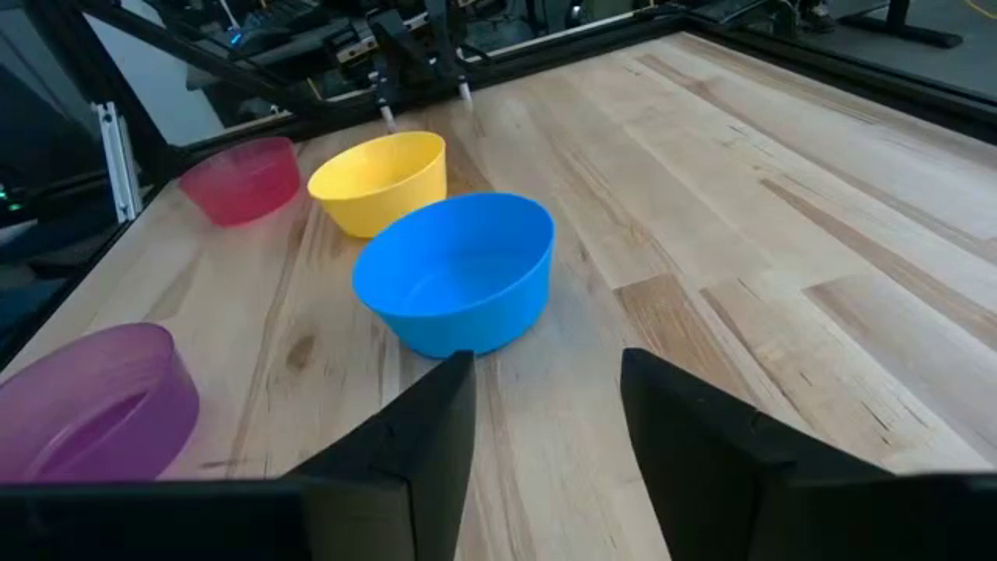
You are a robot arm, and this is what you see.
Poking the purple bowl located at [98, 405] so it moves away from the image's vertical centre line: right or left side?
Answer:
right
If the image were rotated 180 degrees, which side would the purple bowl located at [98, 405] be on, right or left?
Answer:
right
